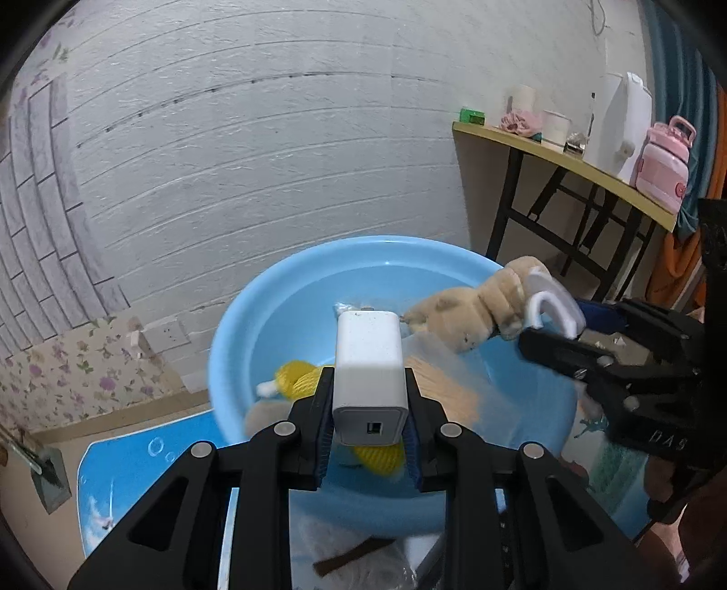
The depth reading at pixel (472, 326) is 7.0 inches.
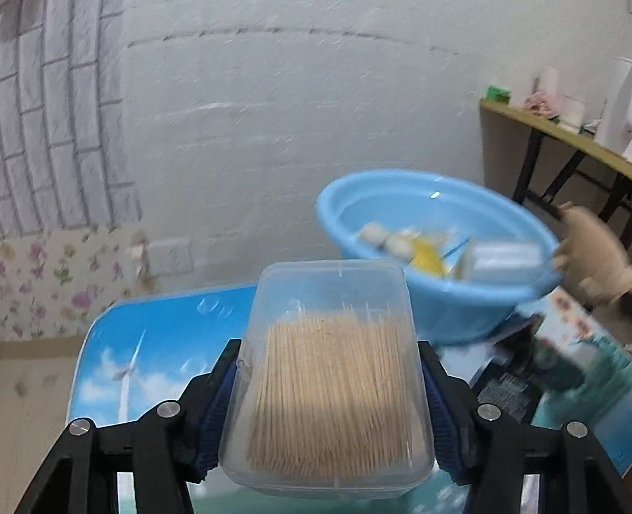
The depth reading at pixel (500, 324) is 11.0 inches.
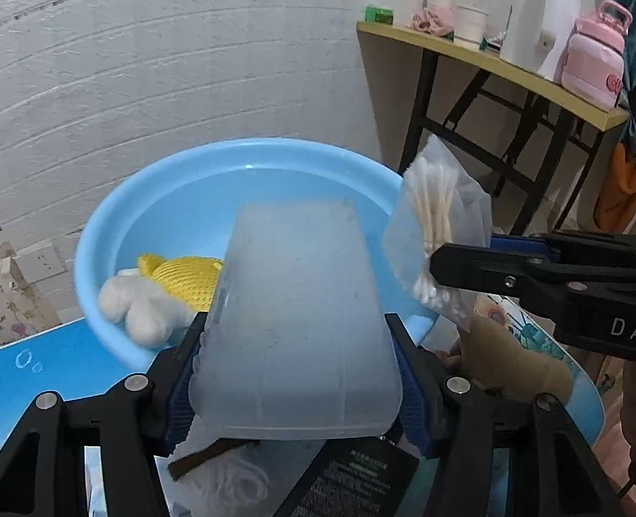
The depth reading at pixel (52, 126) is 16.0 inches.
